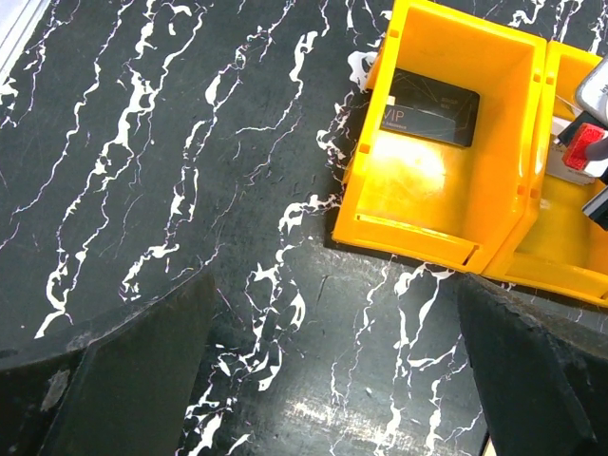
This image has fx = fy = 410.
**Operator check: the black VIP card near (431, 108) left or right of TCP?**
Pretty sure it's right.

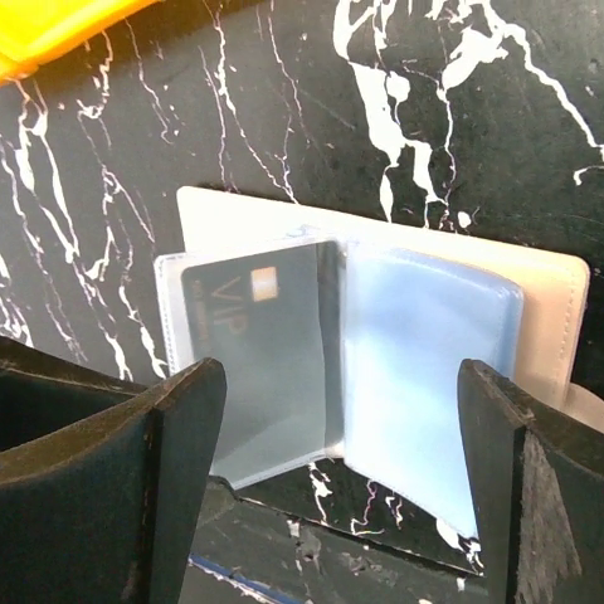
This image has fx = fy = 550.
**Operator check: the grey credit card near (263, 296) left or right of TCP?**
Pretty sure it's left.

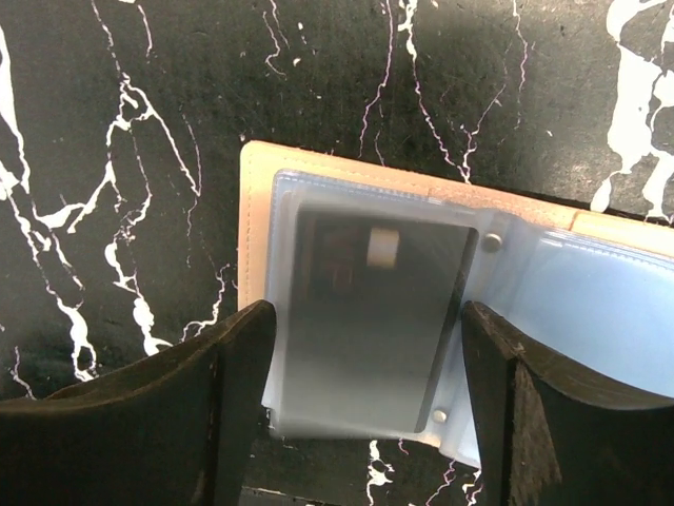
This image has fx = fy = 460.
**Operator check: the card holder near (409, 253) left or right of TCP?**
Pretty sure it's right.

